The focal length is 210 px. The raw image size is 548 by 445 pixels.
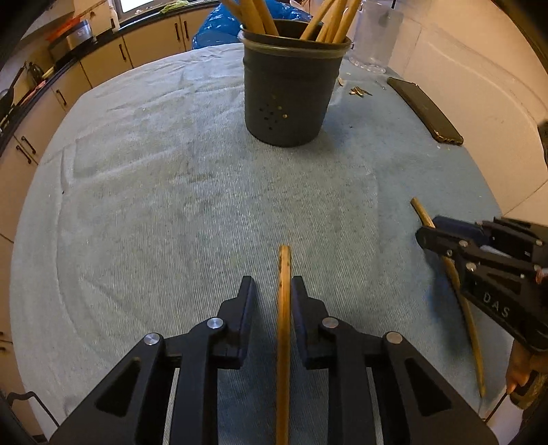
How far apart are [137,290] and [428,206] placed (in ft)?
0.843

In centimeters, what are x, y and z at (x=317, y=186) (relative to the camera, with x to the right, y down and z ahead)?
(3.5, -3.3, 16.2)

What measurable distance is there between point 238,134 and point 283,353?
181 millimetres

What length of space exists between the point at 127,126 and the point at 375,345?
0.303 m

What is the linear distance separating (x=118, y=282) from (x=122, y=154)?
0.444 ft

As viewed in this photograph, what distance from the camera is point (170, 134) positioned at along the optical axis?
0.181 meters

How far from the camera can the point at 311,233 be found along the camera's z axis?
145 mm

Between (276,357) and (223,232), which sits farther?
(223,232)

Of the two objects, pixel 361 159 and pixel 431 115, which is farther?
pixel 431 115

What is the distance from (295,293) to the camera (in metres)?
0.104

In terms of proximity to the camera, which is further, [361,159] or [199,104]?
[199,104]

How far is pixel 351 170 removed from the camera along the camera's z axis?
17.1 centimetres

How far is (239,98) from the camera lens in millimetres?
209

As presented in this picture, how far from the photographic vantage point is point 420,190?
16.9cm

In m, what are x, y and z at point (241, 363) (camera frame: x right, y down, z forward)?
(-0.012, 0.051, 0.068)

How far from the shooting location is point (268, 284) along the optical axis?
0.130m

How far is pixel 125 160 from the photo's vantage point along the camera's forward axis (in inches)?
6.56

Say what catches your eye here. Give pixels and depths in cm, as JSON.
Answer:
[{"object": "dark grey holder", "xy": [293, 85], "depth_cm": 12.0}, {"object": "wooden stick", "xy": [284, 335], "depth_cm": 11.4}]
